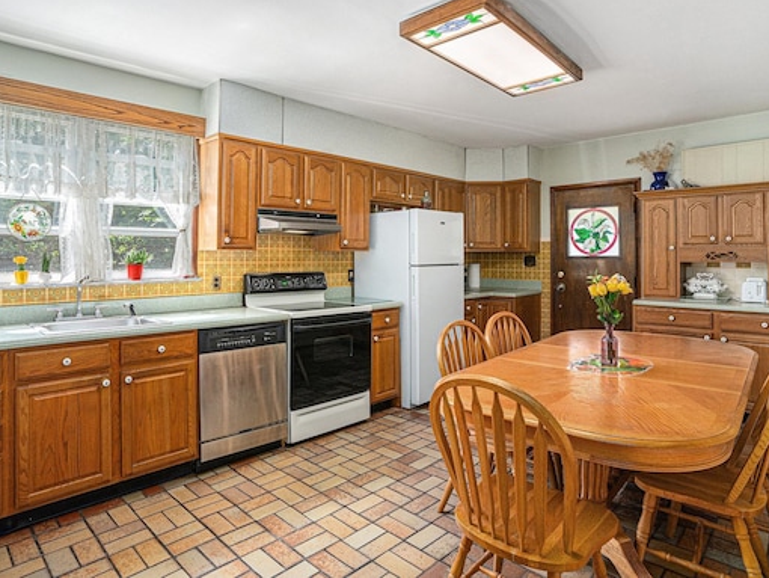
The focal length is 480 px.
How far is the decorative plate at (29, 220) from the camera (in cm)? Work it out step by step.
Edges: (6, 222), (52, 222)
Physical size ≈ 27.0 cm
Size in the image = 52 − 6 = 46 px
Distance from the camera = focal length × physical size / size in the image = 480 × 27.0 / 46 = 281.7 cm
